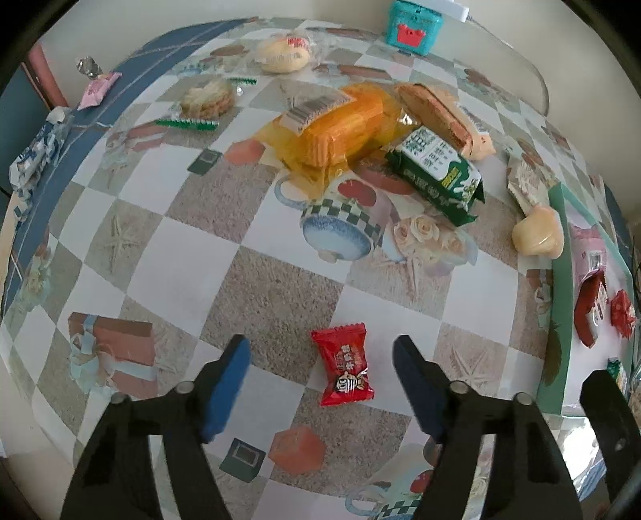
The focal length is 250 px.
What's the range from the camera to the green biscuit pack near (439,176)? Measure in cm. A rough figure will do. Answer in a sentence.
Relative to the camera, the green biscuit pack near (439,176) sits at a depth of 14 cm.
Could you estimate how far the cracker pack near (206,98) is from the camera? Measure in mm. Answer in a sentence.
In camera coordinates, the cracker pack near (206,98) has a depth of 154 mm.
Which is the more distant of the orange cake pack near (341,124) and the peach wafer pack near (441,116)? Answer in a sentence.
Between the orange cake pack near (341,124) and the peach wafer pack near (441,116), the more distant from the lens is the peach wafer pack.
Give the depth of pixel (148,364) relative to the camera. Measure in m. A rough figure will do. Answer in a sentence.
The camera is separated from pixel (148,364) by 0.12 m.
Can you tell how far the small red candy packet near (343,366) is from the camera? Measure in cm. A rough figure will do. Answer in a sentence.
From where the picture was taken, the small red candy packet near (343,366) is about 11 cm away.
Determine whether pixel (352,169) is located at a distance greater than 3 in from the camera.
Yes
